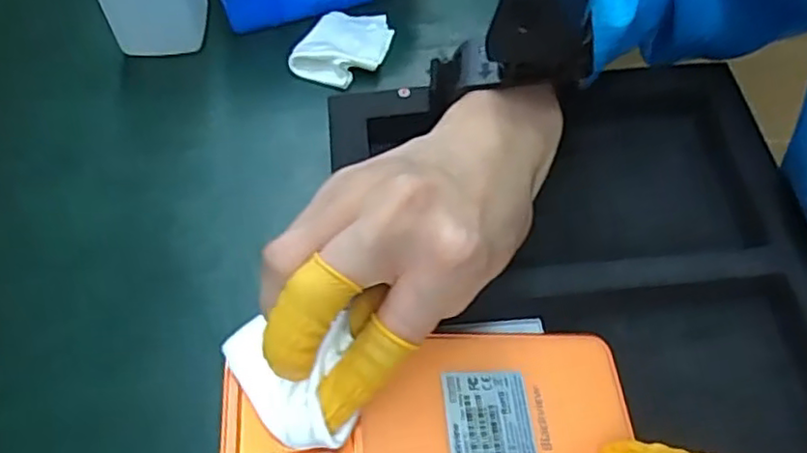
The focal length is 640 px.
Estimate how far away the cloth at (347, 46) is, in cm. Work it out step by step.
Edge pixels: (291, 51), (389, 50)
Real span ≈ 6.2 cm
Span in the image = sqrt((389 - 291)^2 + (51 - 50)^2) = 98 px
Depth = focal length * real span / span in the image = 640 * 6.2 / 98 = 40.5 cm
